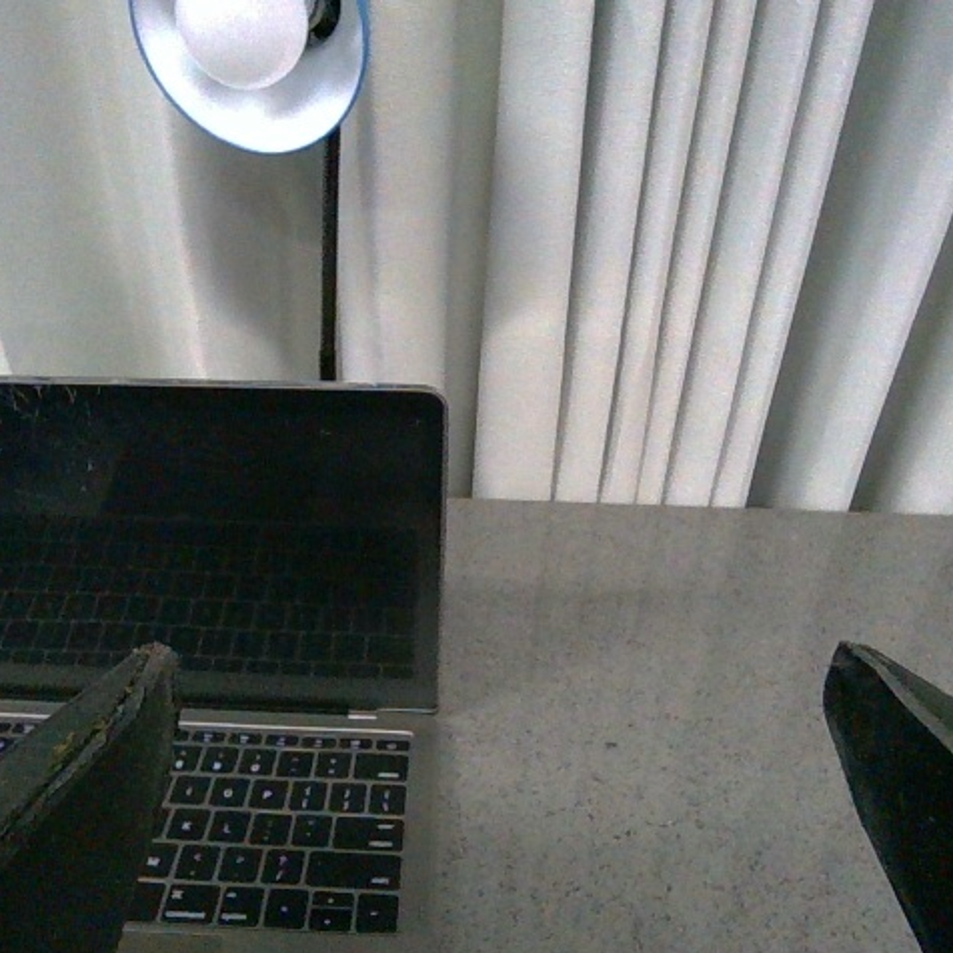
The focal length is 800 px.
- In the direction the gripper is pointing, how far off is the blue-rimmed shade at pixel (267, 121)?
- Something like 14.2 in.
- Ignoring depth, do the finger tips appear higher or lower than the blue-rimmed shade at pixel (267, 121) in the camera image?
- In the camera image, the finger tips appear lower than the blue-rimmed shade at pixel (267, 121).
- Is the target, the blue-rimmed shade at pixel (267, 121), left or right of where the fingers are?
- Easy: left.
